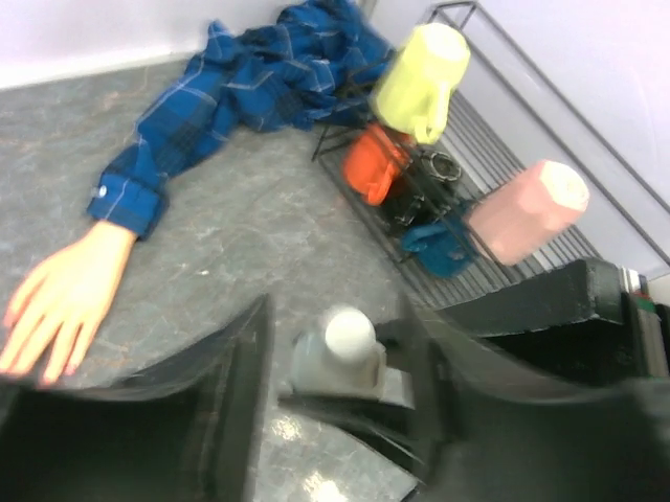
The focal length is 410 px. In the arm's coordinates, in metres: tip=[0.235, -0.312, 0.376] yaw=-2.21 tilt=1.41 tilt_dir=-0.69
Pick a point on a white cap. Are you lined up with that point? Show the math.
White cap: at (350, 337)
Where the gripper would land, going straight down: (233, 425)
Offset right in the picture ~ -0.004 m
Offset up in the picture ~ -0.020 m (as if seen from straight overhead; perspective puts the point's pixel above the landing spot)
Picture right, in the arm's axes = (cos(yaw), sin(yaw)) = (cos(-2.21), sin(-2.21)) = (-0.597, -0.803)
Picture up, in the arm's axes = (-sin(yaw), cos(yaw)) = (0.803, -0.597)
Move = offset right * picture right + offset up * picture up = -0.004 * (-0.597, -0.803) + (-0.020) * (0.803, -0.597) = (-0.014, 0.015) m
New position = tip + move = (0.235, -0.312) + (-0.014, 0.015) = (0.221, -0.297) m
Distance to move = sqrt((-0.014)**2 + 0.015**2) = 0.021 m
Lined up (within 0.02 m)? 0.021 >= 0.02, so no
